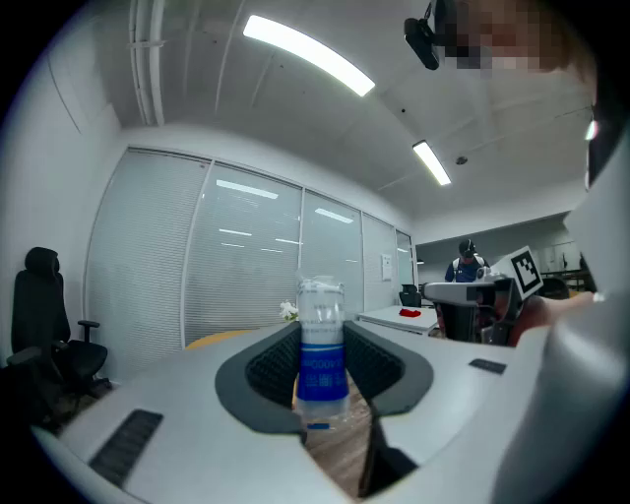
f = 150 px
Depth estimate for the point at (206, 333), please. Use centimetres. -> The point at (206, 333) sits about 103.0 centimetres away.
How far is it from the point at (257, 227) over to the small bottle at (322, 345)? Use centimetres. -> About 151.4 centimetres.
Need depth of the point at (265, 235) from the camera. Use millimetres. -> 1477 millimetres.
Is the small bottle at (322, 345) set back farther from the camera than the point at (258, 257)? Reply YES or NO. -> NO
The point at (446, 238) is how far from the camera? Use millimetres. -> 2916 millimetres or so.
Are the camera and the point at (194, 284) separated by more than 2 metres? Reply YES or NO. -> NO
